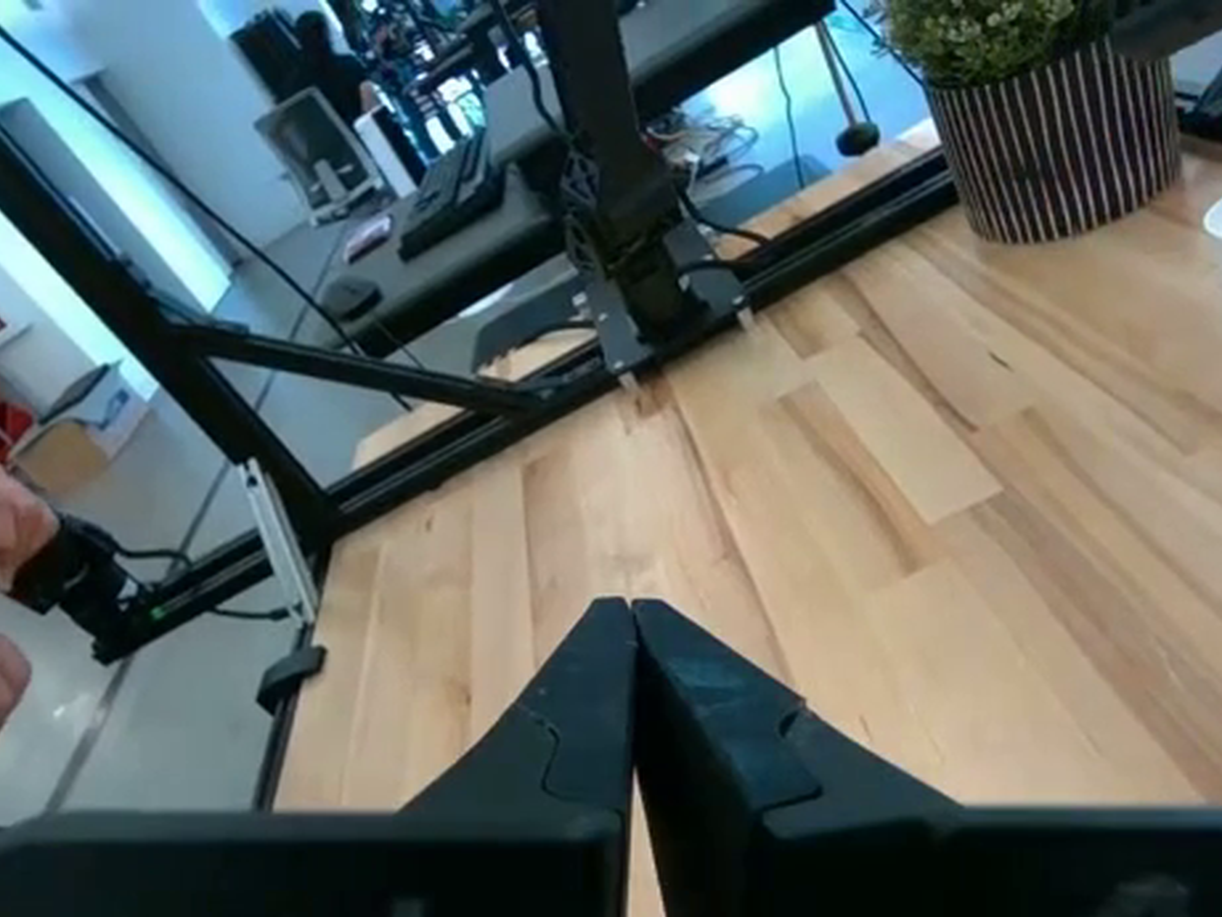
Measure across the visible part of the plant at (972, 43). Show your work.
True size: about 10.4 cm
Endpoints: (889, 43), (1074, 43)
Apparent size = 1074 - 889 = 185 px
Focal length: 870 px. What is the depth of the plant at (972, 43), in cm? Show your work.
Distance = focal length * true size / apparent size = 870 * 10.4 / 185 = 48.9 cm
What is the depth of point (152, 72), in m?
4.666
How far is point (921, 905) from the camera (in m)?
0.040
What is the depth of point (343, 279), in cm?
115.2
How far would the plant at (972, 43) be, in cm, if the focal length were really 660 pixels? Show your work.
Distance = focal length * true size / apparent size = 660 * 10.4 / 185 = 37.1 cm
